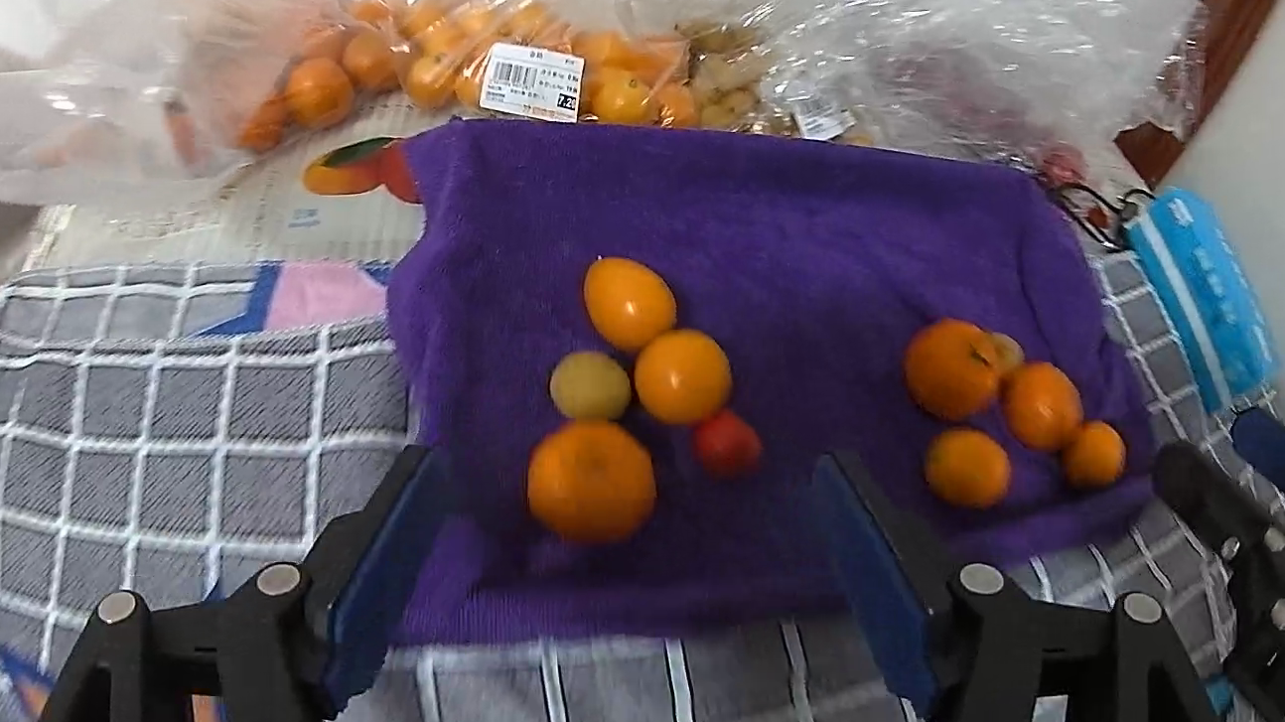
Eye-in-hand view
Question: False or true: the largest orange located at (592, 479) is not larger than the purple fleece cloth located at (807, 255) in real life?
Answer: true

Question: Should a claim that the largest orange located at (592, 479) takes up less space than the purple fleece cloth located at (807, 255) be corrected?
Answer: no

